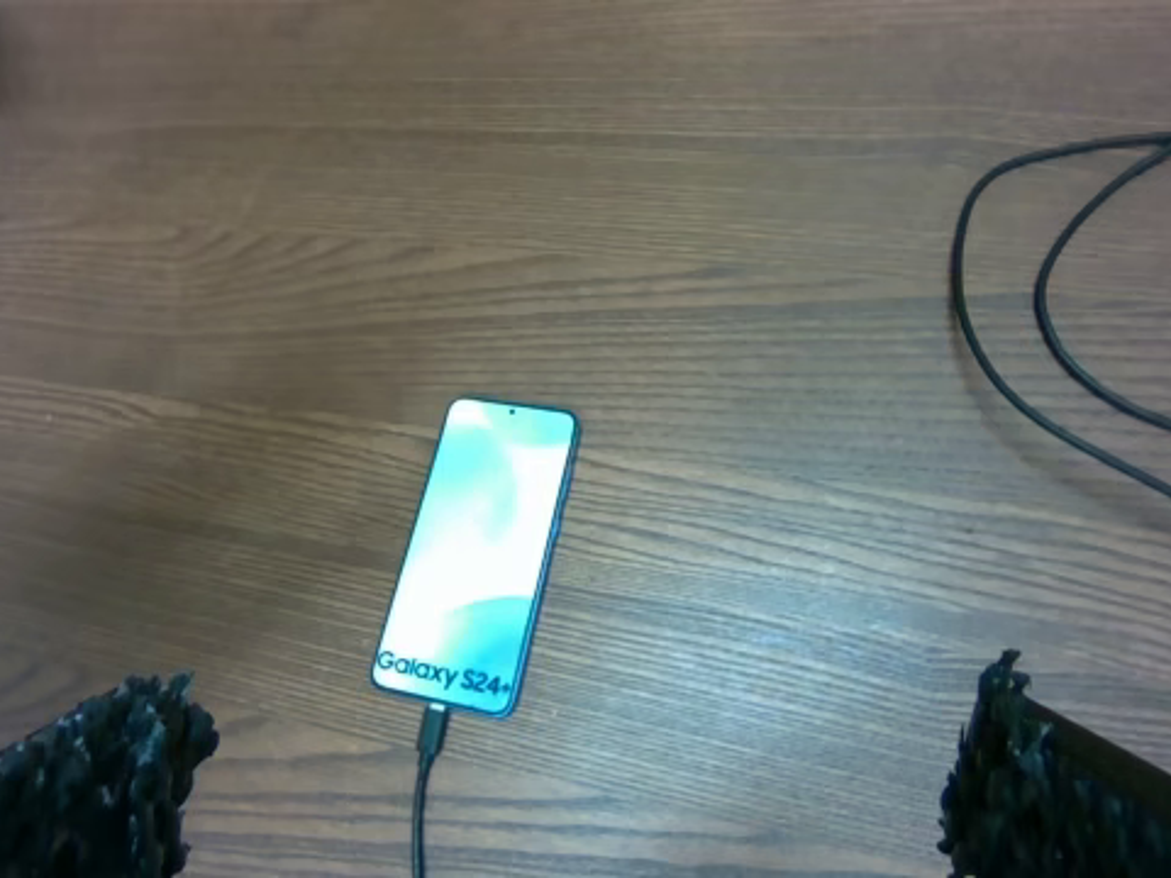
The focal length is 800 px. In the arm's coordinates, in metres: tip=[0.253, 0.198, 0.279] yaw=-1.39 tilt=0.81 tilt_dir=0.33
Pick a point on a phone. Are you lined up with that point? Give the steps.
Phone: at (489, 510)
Where the gripper would land if lowered vertically: (680, 741)
Error right in the image: about -0.095 m
Error up in the image: about 0.111 m
Image right, in the arm's axes = (cos(yaw), sin(yaw)) = (cos(-1.39), sin(-1.39)) = (0.180, -0.984)
Image up, in the arm's axes = (-sin(yaw), cos(yaw)) = (0.984, 0.180)
Move = error right * image right + error up * image up = -0.095 * (0.180, -0.984) + 0.111 * (0.984, 0.180) = (0.092, 0.113) m
New position = tip + move = (0.253, 0.198) + (0.092, 0.113) = (0.345, 0.311) m
Length of the move = sqrt(0.092^2 + 0.113^2) = 0.146 m
Lined up (within 0.02 m)? 0.146 >= 0.02, so no
